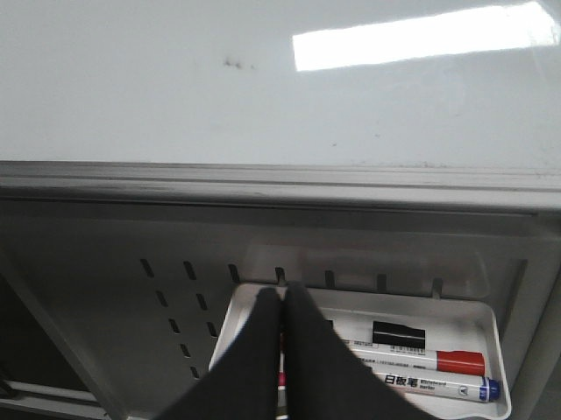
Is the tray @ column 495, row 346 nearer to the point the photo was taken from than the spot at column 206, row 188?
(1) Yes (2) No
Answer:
2
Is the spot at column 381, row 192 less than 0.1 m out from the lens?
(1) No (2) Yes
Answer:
1
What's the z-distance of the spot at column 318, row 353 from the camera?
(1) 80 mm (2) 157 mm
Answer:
1
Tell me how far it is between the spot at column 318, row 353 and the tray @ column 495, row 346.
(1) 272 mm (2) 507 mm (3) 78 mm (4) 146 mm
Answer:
1
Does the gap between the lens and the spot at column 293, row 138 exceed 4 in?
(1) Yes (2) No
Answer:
1
